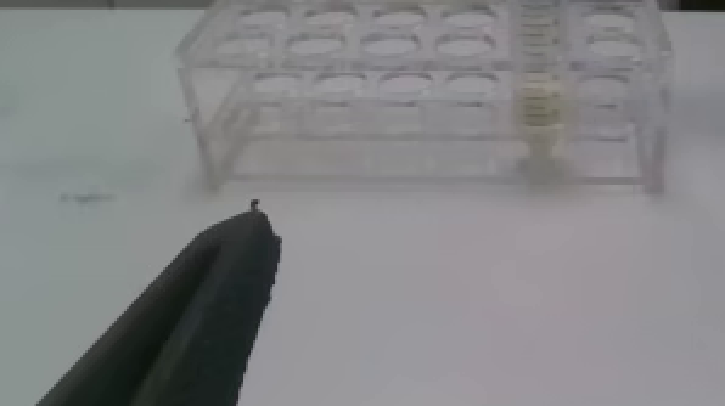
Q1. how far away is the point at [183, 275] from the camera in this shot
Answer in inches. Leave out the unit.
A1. 4.2

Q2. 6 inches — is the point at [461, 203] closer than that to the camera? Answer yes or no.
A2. No

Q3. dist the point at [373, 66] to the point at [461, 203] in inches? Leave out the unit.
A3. 3.1

